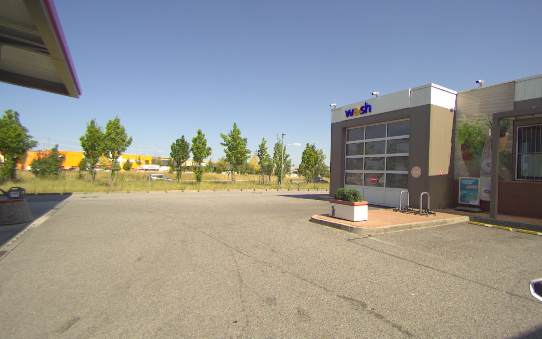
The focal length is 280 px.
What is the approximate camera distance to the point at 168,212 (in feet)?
29.9

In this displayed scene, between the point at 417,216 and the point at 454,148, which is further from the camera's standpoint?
the point at 454,148

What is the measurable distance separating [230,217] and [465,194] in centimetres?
837

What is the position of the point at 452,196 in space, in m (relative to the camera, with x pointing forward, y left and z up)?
(10.81, -6.99, -0.92)

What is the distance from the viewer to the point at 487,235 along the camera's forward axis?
6560mm

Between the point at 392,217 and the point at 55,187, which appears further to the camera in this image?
the point at 55,187

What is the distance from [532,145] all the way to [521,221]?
4904mm

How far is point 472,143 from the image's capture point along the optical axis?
33.7 ft

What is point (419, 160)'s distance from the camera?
10.3 metres

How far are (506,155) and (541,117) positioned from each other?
1.38 metres

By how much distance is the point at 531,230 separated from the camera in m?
6.92

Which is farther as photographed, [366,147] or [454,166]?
[366,147]

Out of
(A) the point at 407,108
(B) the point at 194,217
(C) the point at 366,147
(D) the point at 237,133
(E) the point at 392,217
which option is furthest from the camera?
(D) the point at 237,133

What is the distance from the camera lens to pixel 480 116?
33.1ft

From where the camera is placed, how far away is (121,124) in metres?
21.8

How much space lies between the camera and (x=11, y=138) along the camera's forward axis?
2029cm

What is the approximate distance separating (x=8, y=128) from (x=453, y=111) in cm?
2847

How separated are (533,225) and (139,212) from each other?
11.3 m

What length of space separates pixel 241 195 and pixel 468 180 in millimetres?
10154

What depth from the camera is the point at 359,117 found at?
41.8ft

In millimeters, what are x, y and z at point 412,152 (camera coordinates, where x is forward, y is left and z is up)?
(10493, -5276, 702)

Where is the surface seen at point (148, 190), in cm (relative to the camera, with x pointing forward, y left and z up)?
(1797, 806, -118)

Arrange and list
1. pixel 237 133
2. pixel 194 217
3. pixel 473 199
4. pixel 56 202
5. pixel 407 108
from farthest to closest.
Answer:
pixel 237 133 → pixel 56 202 → pixel 407 108 → pixel 473 199 → pixel 194 217
